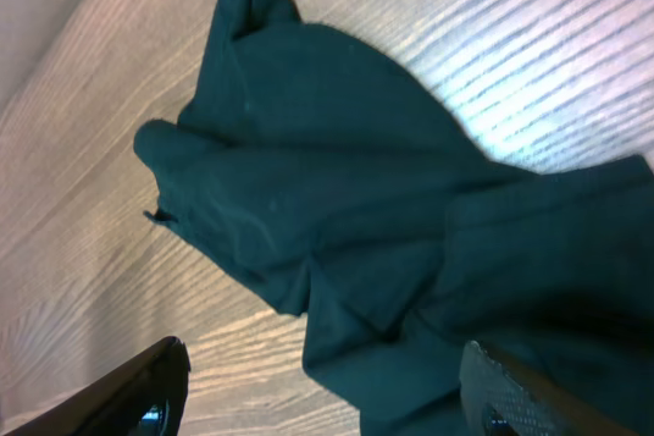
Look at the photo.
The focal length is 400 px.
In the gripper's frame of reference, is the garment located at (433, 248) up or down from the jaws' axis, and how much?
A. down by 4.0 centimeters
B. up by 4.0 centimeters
A. down by 4.0 centimeters
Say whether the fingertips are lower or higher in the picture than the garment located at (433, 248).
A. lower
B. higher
A. lower
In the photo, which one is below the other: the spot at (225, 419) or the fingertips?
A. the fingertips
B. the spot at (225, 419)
B. the spot at (225, 419)
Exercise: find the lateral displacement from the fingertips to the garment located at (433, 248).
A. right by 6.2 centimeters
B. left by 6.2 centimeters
A. right by 6.2 centimeters
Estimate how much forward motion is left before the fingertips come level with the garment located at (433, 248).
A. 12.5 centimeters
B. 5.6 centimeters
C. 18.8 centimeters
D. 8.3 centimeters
A. 12.5 centimeters
